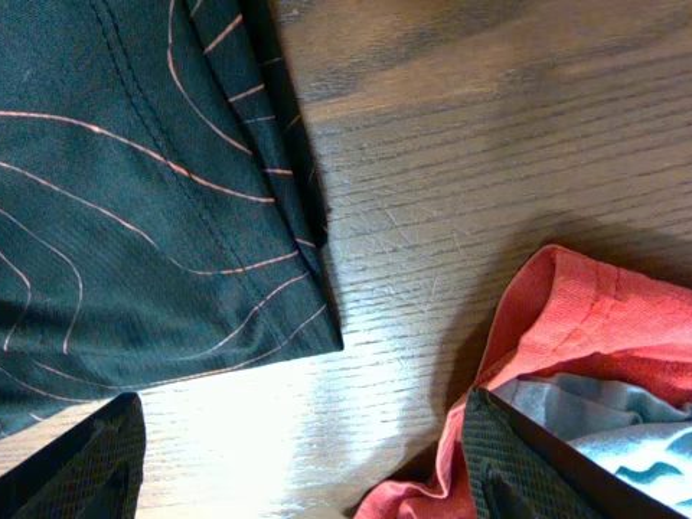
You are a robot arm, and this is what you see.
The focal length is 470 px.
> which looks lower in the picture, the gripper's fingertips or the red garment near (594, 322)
The gripper's fingertips.
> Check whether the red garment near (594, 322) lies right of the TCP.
Yep.
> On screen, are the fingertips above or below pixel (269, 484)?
Above.
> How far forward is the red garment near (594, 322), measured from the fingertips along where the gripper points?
0.043 m.
